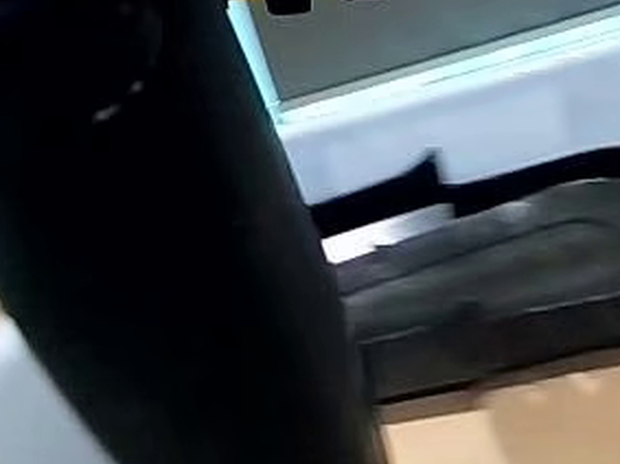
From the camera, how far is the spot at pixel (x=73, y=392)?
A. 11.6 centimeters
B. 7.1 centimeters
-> B
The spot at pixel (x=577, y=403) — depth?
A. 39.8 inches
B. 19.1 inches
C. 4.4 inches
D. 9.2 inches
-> D
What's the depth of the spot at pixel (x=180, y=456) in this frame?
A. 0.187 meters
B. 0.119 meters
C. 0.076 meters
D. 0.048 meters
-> C
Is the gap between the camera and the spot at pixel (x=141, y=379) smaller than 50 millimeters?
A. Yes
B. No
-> B
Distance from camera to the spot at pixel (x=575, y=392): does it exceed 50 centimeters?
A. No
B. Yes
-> A
